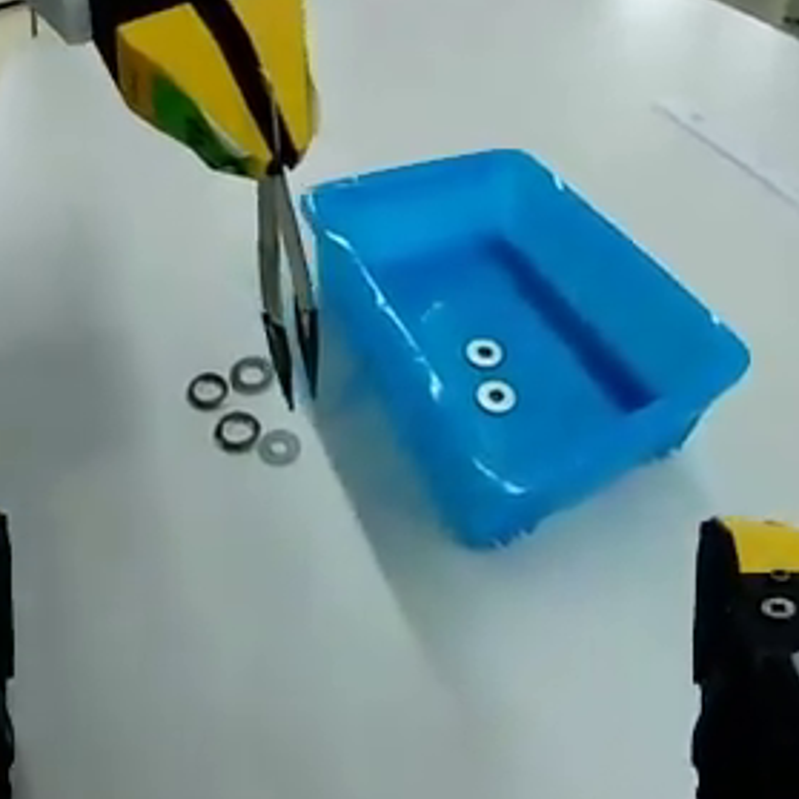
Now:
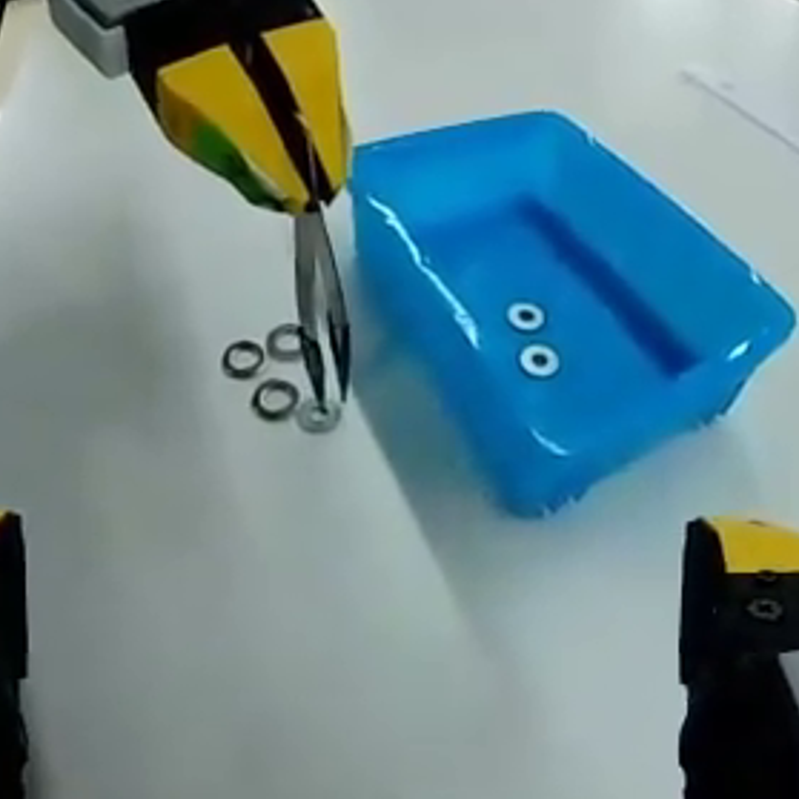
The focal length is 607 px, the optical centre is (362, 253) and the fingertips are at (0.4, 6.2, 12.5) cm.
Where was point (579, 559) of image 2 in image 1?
[535, 590]
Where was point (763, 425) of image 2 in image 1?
[719, 459]
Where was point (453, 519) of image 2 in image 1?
[409, 551]
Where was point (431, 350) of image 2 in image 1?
[389, 386]
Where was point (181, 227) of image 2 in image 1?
[151, 258]
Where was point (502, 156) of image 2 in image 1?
[465, 193]
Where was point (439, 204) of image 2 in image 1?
[402, 242]
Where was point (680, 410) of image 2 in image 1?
[634, 446]
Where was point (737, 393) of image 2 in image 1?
[691, 429]
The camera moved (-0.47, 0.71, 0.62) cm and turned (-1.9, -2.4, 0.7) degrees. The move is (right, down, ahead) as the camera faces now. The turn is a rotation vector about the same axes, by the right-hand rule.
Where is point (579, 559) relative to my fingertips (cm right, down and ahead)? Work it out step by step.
In image 1: (535, 590)
Lens distortion: too large to triangulate
Depth by eye ≈ 17.2 cm
Right of the camera ≈ 7.1 cm
Down from the camera ≈ 10.1 cm
From the fingertips = (right, down, depth) - fingertips = (7.1, 10.1, 17.2) - (0.4, 6.2, 12.5) = (6.7, 3.9, 4.7) cm
Between the fingers? no
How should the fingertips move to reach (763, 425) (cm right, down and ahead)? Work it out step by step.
In image 1: (719, 459)
Lens distortion: too large to triangulate
Depth by eye ≈ 20.5 cm
Right of the camera ≈ 16.7 cm
Down from the camera ≈ 7.2 cm
From the fingertips = (right, down, depth) - fingertips = (16.7, 7.2, 20.5) - (0.4, 6.2, 12.5) = (16.3, 1.0, 8.0) cm
Between the fingers? no
